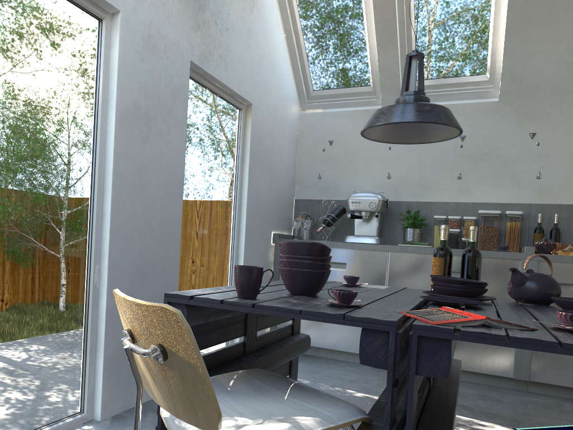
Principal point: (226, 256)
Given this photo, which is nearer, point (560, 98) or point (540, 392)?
point (540, 392)

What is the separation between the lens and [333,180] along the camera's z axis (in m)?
4.88

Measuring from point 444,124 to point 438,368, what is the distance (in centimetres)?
113

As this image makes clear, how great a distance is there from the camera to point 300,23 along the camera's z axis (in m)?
4.53

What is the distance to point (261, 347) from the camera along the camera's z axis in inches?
98.7

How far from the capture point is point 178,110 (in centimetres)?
304

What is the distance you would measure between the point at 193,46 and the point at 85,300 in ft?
5.82

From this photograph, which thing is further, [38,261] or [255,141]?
[255,141]

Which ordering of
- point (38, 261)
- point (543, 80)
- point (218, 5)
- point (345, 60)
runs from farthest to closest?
point (345, 60)
point (543, 80)
point (218, 5)
point (38, 261)

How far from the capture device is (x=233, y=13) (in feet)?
11.8

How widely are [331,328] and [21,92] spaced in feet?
10.4

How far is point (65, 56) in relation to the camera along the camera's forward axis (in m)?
2.32

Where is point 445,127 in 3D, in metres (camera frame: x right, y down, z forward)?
(1.01, -0.59, 2.24)

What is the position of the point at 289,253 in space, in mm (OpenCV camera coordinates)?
(242, -13, 1882)

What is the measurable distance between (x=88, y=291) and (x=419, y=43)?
3.62m

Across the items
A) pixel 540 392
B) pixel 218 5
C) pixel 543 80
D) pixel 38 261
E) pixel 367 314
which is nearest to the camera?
pixel 367 314

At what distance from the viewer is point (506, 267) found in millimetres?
3733

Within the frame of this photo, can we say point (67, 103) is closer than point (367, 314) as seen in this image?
No

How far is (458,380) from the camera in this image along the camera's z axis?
218 centimetres

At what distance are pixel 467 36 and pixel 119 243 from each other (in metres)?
3.49

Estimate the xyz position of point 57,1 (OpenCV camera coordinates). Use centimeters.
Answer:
(-76, -118, 226)

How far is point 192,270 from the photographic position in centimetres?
346

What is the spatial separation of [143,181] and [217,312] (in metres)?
1.18
